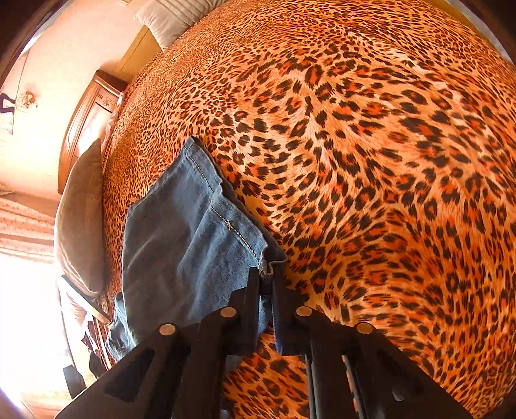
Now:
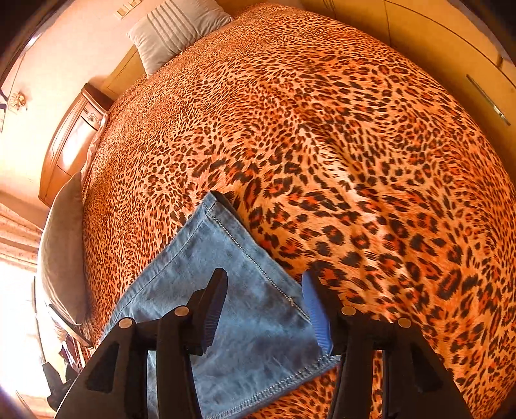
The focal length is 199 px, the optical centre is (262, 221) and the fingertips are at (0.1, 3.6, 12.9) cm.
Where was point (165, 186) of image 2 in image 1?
[203, 103]
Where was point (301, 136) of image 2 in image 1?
[351, 36]
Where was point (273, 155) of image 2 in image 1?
[328, 48]
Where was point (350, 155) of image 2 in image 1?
[403, 46]
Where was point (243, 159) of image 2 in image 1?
[295, 55]
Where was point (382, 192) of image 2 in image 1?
[442, 70]
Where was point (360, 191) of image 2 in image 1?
[424, 66]
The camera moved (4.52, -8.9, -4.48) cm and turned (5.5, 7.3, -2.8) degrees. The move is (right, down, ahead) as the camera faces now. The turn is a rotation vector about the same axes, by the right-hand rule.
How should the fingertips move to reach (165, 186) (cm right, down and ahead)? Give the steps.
Match in image 1: (203, 103)
Lens distortion: too large to triangulate
Depth by eye: about 27.6 cm
Right of the camera: about -14.8 cm
Down from the camera: about -5.4 cm
Offset = (right, down, depth) - fingertips = (-14.8, -5.4, 27.6) - (0.1, 3.6, 12.9) = (-14.9, -9.0, 14.7) cm
Between the fingers? no
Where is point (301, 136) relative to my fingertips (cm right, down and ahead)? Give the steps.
Match in image 1: (351, 36)
Lens distortion: too large to triangulate
Depth by eye: about 20.0 cm
Right of the camera: about 4.3 cm
Down from the camera: about -9.3 cm
Offset = (right, down, depth) - fingertips = (4.3, -9.3, 20.0) - (0.1, 3.6, 12.9) = (4.2, -12.9, 7.1) cm
Between the fingers? no
